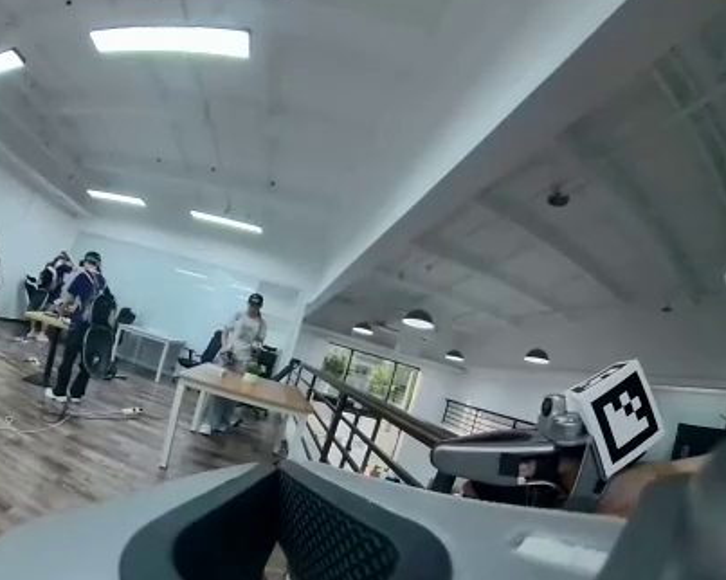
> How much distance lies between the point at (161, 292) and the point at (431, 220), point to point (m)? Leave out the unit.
5.02
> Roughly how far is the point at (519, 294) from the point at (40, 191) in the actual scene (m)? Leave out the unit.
10.01
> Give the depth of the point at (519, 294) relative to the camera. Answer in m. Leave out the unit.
6.05
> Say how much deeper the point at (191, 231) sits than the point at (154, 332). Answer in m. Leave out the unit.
0.89
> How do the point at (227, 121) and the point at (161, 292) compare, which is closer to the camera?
point at (227, 121)
